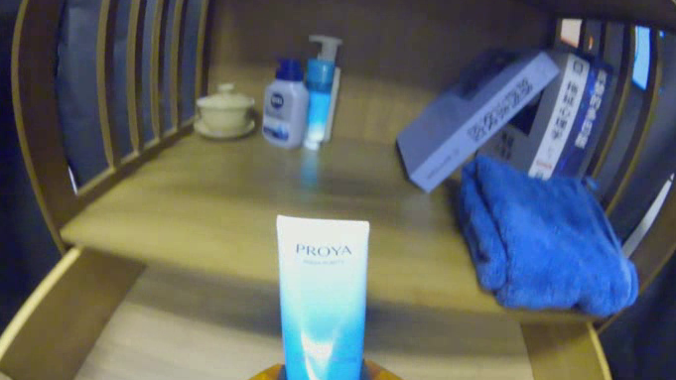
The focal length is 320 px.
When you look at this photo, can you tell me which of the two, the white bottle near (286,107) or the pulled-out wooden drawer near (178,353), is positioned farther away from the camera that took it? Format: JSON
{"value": "white bottle"}
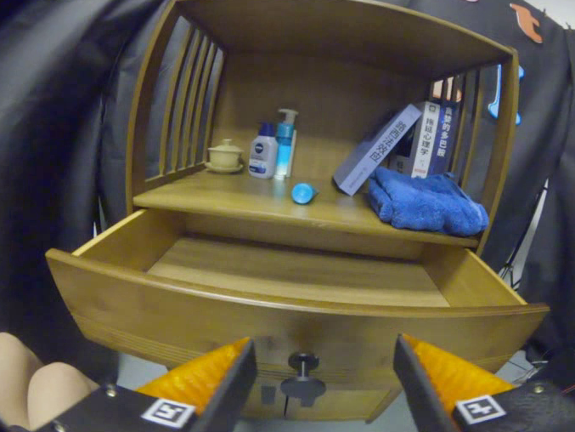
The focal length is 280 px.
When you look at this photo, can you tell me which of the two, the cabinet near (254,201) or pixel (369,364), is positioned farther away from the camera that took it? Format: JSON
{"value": "cabinet near (254,201)"}
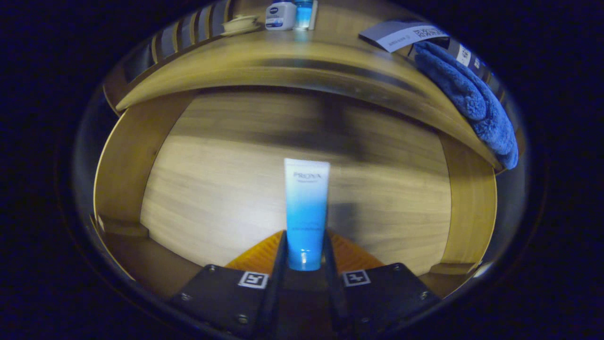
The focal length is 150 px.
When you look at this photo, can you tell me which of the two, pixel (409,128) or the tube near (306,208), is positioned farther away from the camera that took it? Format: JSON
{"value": "pixel (409,128)"}
